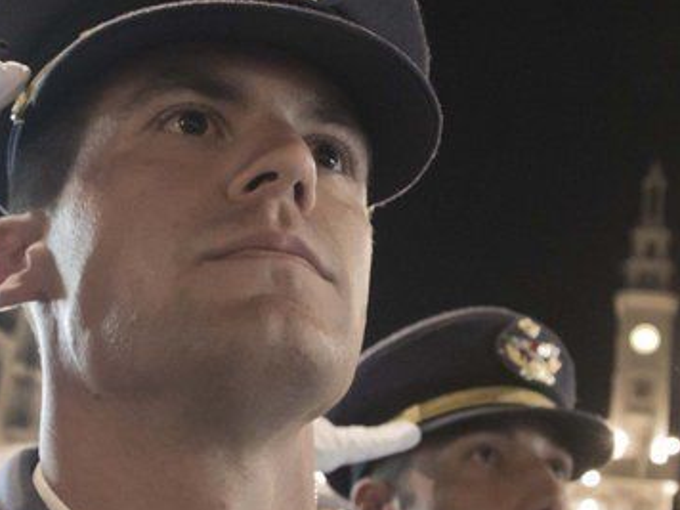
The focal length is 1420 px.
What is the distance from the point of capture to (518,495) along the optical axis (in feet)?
14.0

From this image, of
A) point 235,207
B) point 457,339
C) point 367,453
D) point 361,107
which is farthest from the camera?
point 457,339

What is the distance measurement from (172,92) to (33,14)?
279mm

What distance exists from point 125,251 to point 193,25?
0.33 meters

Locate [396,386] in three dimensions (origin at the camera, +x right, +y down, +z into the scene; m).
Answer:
(0.18, 0.43, 4.62)

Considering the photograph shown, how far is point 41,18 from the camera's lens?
6.63 ft

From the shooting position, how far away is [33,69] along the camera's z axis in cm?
204

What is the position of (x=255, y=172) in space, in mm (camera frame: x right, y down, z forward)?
(-108, -104, 1797)

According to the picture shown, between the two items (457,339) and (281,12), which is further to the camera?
(457,339)

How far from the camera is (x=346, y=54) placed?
78.1 inches

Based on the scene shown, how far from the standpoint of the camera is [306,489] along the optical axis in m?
1.99

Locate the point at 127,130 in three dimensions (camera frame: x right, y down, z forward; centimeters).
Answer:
(-28, -16, 188)

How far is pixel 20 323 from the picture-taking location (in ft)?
205

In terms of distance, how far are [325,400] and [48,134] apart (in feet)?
1.84

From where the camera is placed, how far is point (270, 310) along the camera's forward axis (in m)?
1.73

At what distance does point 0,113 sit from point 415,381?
2.63 metres

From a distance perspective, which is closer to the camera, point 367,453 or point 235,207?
point 235,207

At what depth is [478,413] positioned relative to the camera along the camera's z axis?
14.2 feet

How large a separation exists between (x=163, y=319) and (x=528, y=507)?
272 centimetres

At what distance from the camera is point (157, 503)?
1826 millimetres

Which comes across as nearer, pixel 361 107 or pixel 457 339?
pixel 361 107

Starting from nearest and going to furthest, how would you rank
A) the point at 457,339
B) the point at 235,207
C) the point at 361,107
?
the point at 235,207 → the point at 361,107 → the point at 457,339

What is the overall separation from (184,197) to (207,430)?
0.97 feet
